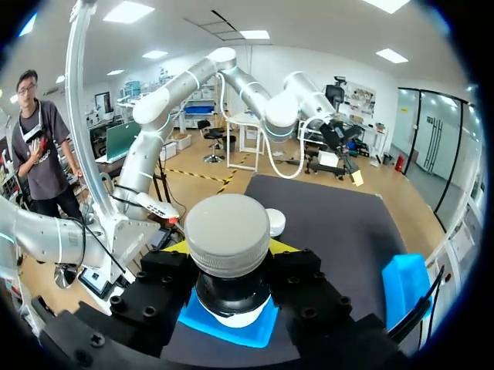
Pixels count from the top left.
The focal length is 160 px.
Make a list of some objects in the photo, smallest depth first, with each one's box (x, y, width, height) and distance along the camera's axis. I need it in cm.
white round lid: [184, 194, 86, 84]; 7.0 cm
white round lid: [266, 208, 20, 29]; 21.8 cm
white table: [226, 113, 39, 59]; 212.2 cm
white storage box: [318, 150, 21, 17]; 223.3 cm
black office chair: [198, 119, 27, 44]; 256.0 cm
white storage box: [160, 141, 17, 20]; 266.2 cm
white storage box: [172, 134, 19, 16]; 299.0 cm
white storage box: [245, 129, 12, 11]; 340.9 cm
white storage box: [202, 88, 13, 11]; 372.3 cm
blue plastic bin: [184, 106, 30, 7]; 394.0 cm

